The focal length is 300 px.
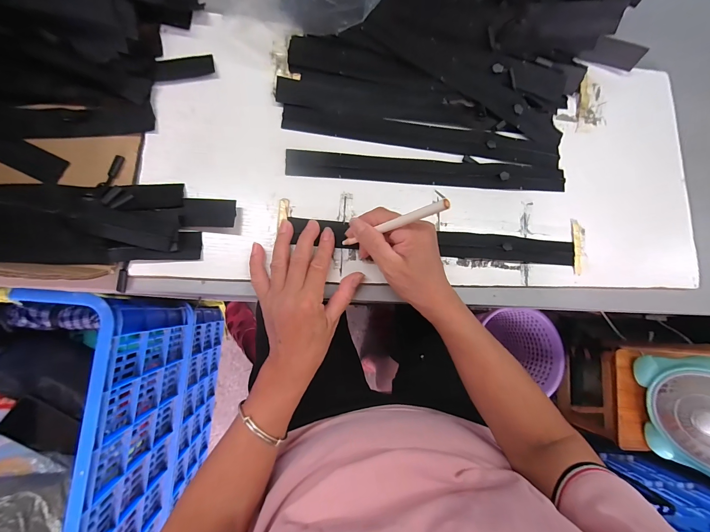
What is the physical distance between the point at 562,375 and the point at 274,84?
985mm

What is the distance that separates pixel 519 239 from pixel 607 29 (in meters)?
0.250

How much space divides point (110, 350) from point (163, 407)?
302 millimetres

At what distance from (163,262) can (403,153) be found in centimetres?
30.0

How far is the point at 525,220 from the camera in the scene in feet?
1.250

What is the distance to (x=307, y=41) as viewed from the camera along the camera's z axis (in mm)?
363

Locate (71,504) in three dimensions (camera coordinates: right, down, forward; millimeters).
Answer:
(-368, 310, 394)

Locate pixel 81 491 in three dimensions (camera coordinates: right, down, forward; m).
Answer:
(-0.365, 0.300, 0.405)

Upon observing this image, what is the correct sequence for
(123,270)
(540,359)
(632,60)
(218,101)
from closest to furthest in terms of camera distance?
1. (123,270)
2. (218,101)
3. (632,60)
4. (540,359)

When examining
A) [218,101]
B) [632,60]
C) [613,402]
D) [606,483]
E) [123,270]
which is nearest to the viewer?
[606,483]

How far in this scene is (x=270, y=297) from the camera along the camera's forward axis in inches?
12.51

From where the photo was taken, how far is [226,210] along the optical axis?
321mm

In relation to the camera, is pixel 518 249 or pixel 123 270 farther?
pixel 518 249

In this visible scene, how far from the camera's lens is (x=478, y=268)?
0.366 meters

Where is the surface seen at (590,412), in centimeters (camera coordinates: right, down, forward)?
(65.6, 40.8, 84.4)

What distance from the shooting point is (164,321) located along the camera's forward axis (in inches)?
24.69

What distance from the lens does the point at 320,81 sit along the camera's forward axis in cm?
36.3

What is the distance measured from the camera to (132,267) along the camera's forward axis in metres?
0.315

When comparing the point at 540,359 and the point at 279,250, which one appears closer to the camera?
the point at 279,250

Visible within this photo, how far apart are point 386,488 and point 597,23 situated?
1.761ft

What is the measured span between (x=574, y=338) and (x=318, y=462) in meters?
0.819

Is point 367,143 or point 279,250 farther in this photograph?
point 367,143

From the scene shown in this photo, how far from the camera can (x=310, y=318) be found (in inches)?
11.85
